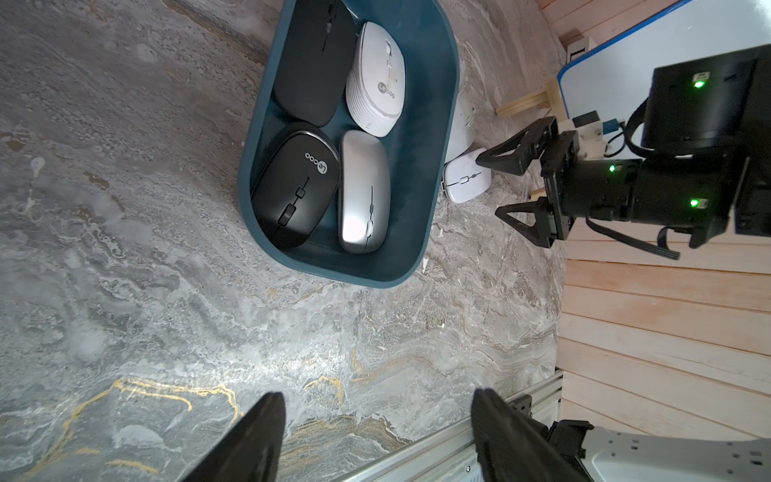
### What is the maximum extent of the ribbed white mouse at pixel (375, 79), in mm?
Roughly 95 mm

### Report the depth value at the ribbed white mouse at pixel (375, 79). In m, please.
Roughly 0.241 m

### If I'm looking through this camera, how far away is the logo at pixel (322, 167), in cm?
Roughly 21.4 cm

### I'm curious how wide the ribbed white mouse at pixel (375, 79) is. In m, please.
Roughly 0.055 m

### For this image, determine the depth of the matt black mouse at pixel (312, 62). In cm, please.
Roughly 21.4 cm

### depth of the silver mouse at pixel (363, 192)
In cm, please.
Roughly 24.7 cm

